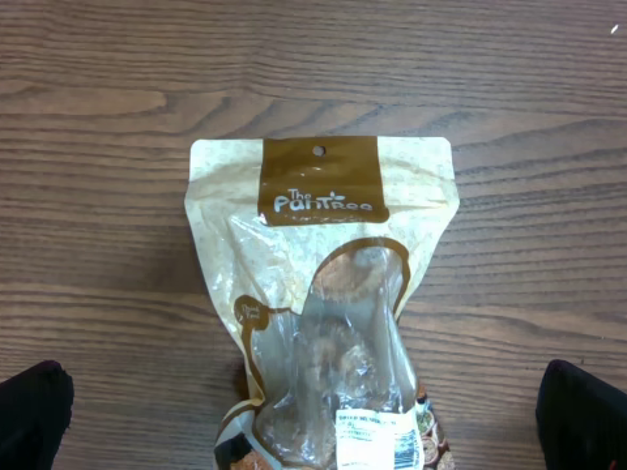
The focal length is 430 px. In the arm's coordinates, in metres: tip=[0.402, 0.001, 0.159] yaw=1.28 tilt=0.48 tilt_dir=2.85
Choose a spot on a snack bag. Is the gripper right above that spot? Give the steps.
Snack bag: pixel (321, 213)
Going straight down, the gripper lands at: (292, 303)
Offset right in the image: about 0.015 m
Offset up in the image: about 0.048 m
Image right, in the arm's axes = (cos(yaw), sin(yaw)) = (cos(1.28), sin(1.28)) = (0.287, 0.958)
Image up, in the arm's axes = (-sin(yaw), cos(yaw)) = (-0.958, 0.287)
Move = offset right * image right + offset up * image up = 0.015 * (0.287, 0.958) + 0.048 * (-0.958, 0.287) = (-0.042, 0.028) m
Target = tip + move = (0.402, 0.001) + (-0.042, 0.028) = (0.360, 0.029) m
Distance to move = sqrt((-0.042)^2 + 0.028^2) = 0.050 m
Lined up (within 0.02 m)? 0.050 >= 0.02, so no
